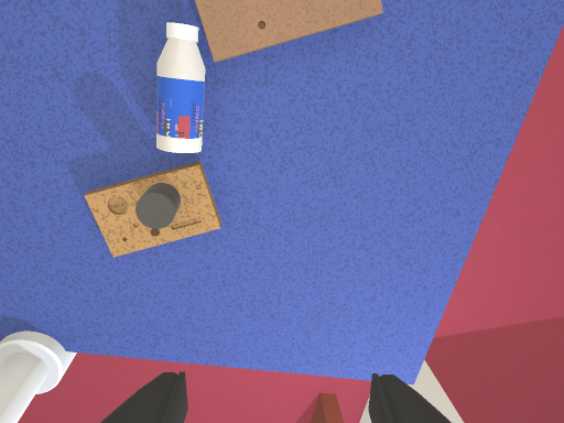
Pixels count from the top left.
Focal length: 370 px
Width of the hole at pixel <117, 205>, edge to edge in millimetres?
22
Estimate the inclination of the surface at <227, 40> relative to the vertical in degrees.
90
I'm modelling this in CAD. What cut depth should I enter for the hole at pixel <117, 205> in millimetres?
6
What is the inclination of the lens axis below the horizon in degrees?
69
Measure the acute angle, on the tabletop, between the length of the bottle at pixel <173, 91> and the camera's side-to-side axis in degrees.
83
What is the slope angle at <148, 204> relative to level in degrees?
0
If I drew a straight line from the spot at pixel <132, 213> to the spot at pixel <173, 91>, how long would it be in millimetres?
149
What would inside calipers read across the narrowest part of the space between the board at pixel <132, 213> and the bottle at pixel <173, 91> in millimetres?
17
